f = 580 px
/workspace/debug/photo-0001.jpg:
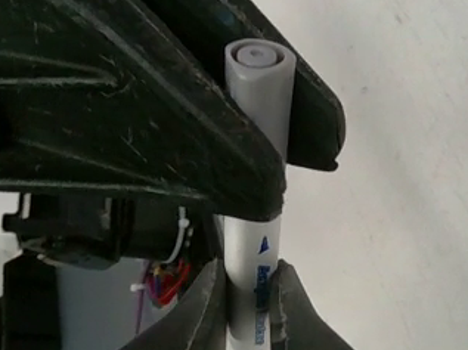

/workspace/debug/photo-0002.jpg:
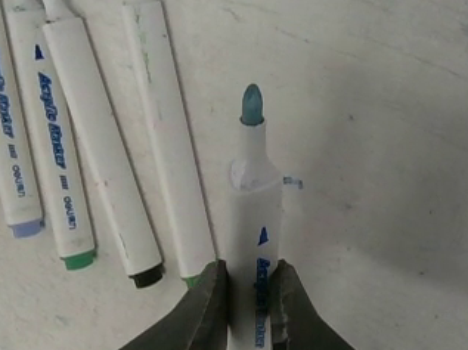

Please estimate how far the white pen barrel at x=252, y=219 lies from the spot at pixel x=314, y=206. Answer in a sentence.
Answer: The spot at pixel x=314, y=206 lies at a distance from the white pen barrel at x=252, y=219 of about 1.6 inches.
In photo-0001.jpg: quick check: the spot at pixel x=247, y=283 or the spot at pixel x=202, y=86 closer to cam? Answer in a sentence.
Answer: Checking the spot at pixel x=247, y=283 against the spot at pixel x=202, y=86, the one with less depth is the spot at pixel x=202, y=86.
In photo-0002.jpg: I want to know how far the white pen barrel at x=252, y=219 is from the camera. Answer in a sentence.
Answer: Measured from the camera, the white pen barrel at x=252, y=219 is 5.4 inches away.
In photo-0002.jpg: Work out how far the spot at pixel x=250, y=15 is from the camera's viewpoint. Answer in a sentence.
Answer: In camera coordinates, the spot at pixel x=250, y=15 has a depth of 6.5 inches.
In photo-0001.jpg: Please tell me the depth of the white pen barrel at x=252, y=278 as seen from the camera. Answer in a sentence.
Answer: The range from the camera to the white pen barrel at x=252, y=278 is 5.3 inches.
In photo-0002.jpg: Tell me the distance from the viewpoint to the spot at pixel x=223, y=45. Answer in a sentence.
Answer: The spot at pixel x=223, y=45 appears at a camera distance of 6.8 inches.
